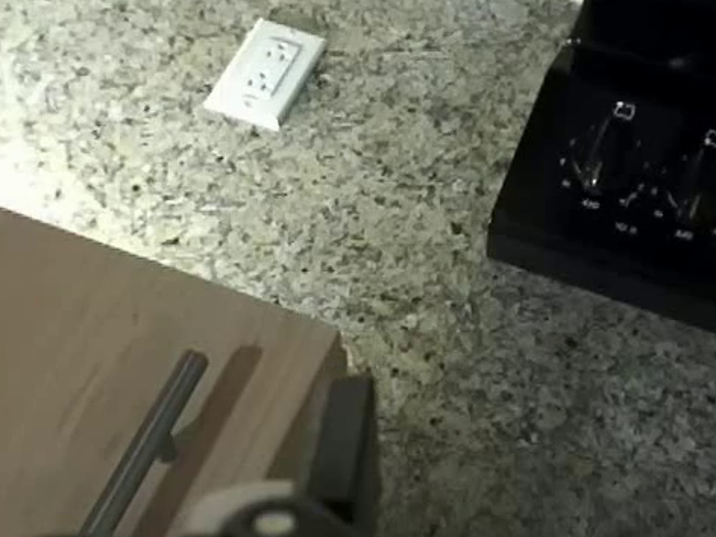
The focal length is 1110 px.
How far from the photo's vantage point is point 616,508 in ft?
2.597

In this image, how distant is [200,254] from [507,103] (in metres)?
0.308

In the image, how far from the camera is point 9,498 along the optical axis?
1.613 feet

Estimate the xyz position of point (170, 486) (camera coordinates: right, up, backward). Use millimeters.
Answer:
(-81, -95, -494)

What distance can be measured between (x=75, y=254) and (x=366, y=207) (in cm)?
41.3

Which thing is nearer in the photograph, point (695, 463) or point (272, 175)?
point (695, 463)

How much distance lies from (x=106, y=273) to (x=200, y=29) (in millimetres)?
552

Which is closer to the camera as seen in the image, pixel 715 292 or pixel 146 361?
pixel 146 361

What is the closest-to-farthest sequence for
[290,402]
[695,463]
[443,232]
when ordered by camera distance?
[290,402] < [695,463] < [443,232]

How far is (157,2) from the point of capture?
3.533 feet

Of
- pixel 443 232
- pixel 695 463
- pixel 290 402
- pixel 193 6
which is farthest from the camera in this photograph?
pixel 193 6

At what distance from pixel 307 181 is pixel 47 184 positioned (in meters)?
0.214

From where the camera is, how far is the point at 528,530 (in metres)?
0.786

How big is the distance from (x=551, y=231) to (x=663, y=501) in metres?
0.218

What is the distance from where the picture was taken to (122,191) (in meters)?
0.957

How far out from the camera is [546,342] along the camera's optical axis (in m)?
0.869

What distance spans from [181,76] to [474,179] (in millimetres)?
282

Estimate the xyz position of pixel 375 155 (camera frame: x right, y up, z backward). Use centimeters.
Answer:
(1.7, 9.8, -97.5)

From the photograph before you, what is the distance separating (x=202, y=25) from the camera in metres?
1.060

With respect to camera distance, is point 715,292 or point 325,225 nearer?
point 715,292

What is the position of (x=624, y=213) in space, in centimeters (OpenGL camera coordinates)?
(20.5, 4.3, -84.2)

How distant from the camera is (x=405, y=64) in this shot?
103.3 cm

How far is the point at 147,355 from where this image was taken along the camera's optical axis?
0.528 meters
